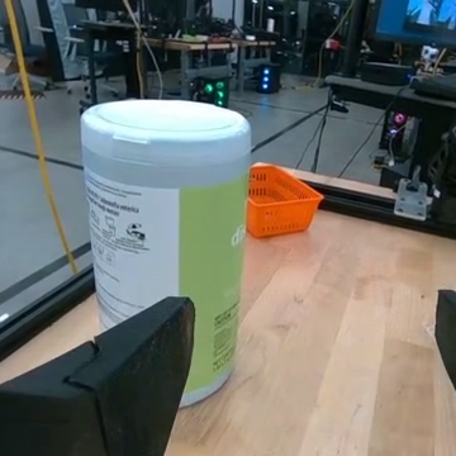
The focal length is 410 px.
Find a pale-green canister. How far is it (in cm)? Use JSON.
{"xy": [165, 241], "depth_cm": 24.7}
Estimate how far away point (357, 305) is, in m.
0.463
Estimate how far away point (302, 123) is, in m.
4.491
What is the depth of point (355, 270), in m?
0.531
